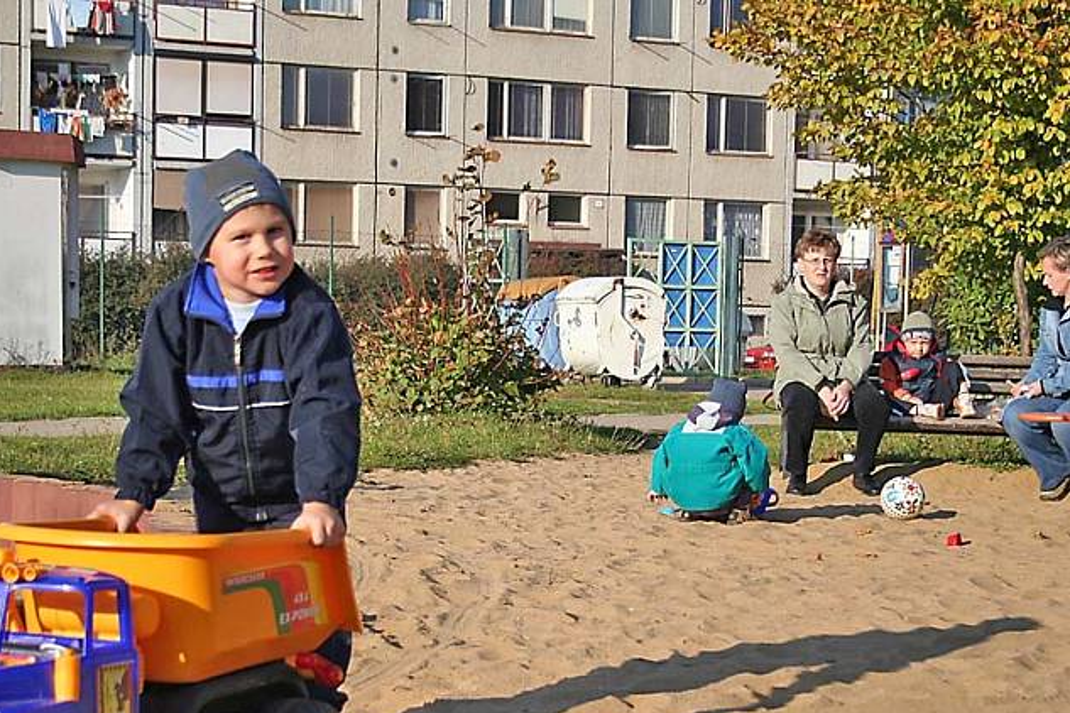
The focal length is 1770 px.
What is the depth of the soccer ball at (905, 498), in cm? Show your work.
Endpoints: (879, 497), (925, 497)
True size ≈ 25.8 cm
Size in the image = 925 - 879 = 46 px
Depth = focal length * true size / size in the image = 1770 * 25.8 / 46 = 992.7 cm
